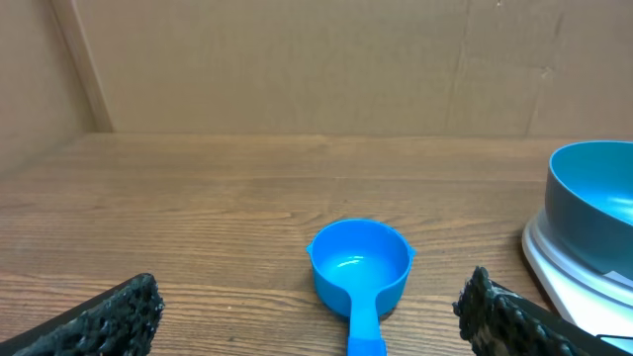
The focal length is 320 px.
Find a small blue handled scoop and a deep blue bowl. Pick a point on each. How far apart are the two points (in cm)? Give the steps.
Small blue handled scoop: pixel (360, 267), depth ~ 31.3 cm
Deep blue bowl: pixel (596, 193), depth ~ 32.8 cm
Offset in the image plane ~ 25.7 cm
Depth offset = 32.8 - 31.3 = 1.5 cm
Straight-line distance = sqrt(offset in the image plane**2 + depth offset**2) = sqrt(25.7**2 + 1.5**2) = 25.7 cm
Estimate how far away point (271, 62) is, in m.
0.560
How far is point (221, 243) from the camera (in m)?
0.359
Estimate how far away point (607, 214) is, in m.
0.226
